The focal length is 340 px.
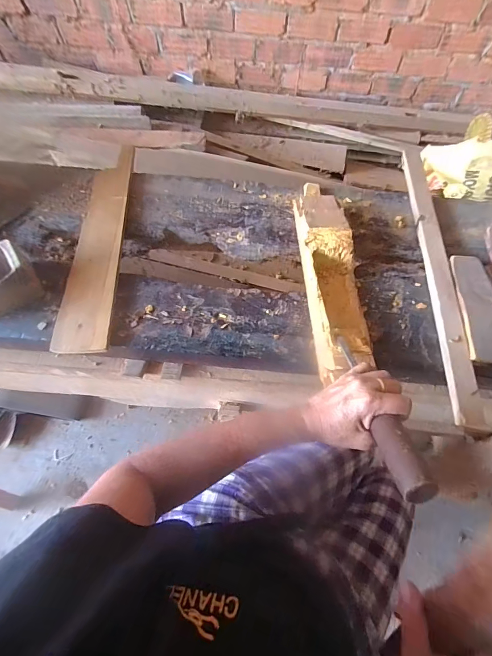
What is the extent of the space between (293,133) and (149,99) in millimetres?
570

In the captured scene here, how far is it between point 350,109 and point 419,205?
33.90 inches

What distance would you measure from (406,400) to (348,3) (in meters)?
1.46

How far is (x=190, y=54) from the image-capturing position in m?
1.35

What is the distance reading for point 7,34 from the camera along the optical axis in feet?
4.38

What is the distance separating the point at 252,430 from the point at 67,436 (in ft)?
3.28

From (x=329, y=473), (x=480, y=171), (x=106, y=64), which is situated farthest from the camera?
(x=106, y=64)

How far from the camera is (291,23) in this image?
48.71 inches

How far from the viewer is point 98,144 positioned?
1.04m

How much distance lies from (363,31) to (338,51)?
99mm

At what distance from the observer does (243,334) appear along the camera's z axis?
1.833 feet

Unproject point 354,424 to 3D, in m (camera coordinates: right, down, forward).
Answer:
(0.120, 0.107, 0.371)

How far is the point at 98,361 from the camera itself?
0.60m

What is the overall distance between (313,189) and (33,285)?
0.55 m

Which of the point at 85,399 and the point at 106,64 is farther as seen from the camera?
the point at 106,64

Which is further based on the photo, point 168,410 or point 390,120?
point 390,120

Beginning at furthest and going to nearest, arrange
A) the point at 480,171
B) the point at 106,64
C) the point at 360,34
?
the point at 106,64
the point at 360,34
the point at 480,171

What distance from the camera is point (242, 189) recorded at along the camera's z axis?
0.70m

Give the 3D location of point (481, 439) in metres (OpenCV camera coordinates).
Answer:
(0.538, 0.255, 0.759)

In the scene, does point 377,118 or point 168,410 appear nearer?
point 168,410

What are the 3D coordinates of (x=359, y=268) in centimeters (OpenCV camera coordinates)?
(21.0, -10.9, 62.0)

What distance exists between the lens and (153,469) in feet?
1.13

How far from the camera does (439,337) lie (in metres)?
0.56
